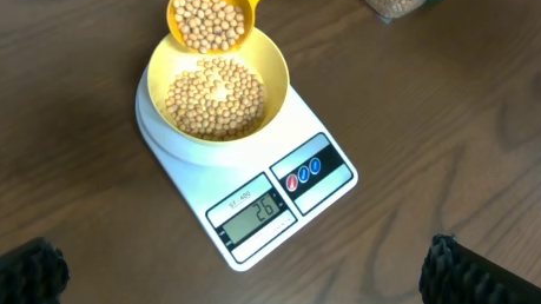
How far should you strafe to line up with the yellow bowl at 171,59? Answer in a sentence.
The lateral move that lines the hand up with the yellow bowl at 171,59 is 6.8 centimeters to the left.
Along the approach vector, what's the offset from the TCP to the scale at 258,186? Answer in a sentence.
The axial distance from the jaws to the scale at 258,186 is 22.4 centimeters.
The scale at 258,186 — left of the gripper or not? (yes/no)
No.
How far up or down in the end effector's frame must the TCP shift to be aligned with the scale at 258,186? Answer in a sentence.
The gripper's vertical error to the scale at 258,186, expressed in its own frame, is 13.3 centimeters down.
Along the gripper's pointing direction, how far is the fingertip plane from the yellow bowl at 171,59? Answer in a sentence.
Projected onto the approach axis, the distance from the fingertips to the yellow bowl at 171,59 comes to 26.7 centimeters.
